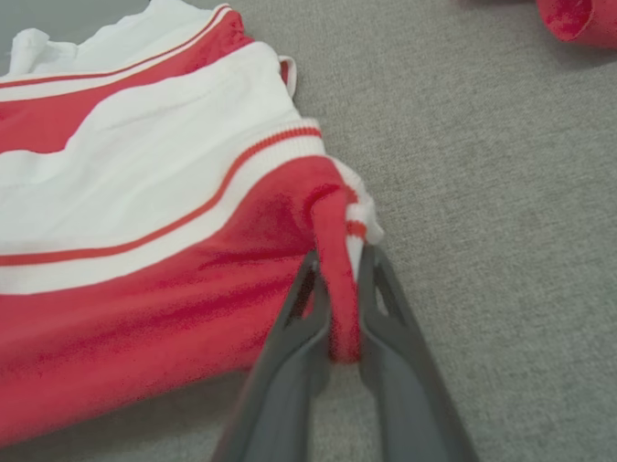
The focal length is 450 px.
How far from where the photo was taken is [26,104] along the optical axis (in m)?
0.253

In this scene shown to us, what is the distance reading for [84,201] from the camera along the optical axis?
0.570 ft

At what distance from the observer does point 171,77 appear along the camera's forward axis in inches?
8.27

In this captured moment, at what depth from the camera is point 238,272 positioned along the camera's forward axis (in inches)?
5.06

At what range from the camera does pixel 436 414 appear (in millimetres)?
62

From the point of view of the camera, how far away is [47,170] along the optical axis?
0.631ft

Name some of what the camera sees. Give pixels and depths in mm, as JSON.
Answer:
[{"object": "white sleeve", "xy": [146, 162], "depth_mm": 176}]

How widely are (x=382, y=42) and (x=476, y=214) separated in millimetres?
108

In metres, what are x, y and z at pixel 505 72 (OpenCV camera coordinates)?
(0.078, -0.062, 0.173)

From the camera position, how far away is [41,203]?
0.585ft

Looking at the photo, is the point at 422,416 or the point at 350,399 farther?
the point at 350,399

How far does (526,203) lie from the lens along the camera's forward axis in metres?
0.138

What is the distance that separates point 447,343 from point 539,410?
0.027 meters

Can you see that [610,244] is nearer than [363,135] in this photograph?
Yes

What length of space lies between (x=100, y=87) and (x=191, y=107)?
0.087m

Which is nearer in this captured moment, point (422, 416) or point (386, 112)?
point (422, 416)

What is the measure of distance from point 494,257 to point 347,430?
0.064 m

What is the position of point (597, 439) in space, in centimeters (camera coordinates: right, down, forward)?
(6.6, 4.8, 9.9)
